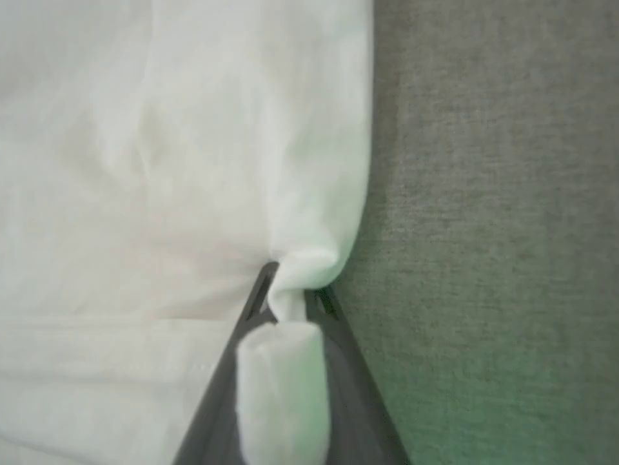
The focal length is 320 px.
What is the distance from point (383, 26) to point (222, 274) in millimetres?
85

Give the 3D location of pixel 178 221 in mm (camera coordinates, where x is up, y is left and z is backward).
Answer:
(3, 40, -94)

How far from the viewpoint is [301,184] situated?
3.27 inches

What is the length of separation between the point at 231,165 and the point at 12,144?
0.310ft

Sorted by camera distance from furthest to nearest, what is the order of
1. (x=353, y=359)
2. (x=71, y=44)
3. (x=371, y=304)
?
(x=71, y=44) > (x=371, y=304) > (x=353, y=359)

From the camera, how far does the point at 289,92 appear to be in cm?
8.5

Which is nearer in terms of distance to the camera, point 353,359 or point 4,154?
point 353,359

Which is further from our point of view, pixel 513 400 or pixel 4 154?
pixel 4 154

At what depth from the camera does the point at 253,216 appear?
0.290 feet

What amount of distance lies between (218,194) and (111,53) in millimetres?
68

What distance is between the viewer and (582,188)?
3.01 inches

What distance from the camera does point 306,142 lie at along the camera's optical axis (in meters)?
0.084

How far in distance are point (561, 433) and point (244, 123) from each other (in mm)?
111

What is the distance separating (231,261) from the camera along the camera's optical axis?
3.61 inches

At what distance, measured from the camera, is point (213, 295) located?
0.308ft

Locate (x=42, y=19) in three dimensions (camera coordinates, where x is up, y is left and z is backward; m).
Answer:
(0.083, 0.103, -0.112)

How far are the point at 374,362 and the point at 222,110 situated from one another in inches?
3.23

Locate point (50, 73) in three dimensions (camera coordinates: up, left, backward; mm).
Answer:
(60, 98, -111)

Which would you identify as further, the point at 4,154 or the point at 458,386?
the point at 4,154

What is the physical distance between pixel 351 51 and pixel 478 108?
3.6 cm

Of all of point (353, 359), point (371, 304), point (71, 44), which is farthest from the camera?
point (71, 44)

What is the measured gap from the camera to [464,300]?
81 millimetres

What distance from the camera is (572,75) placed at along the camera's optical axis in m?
0.079
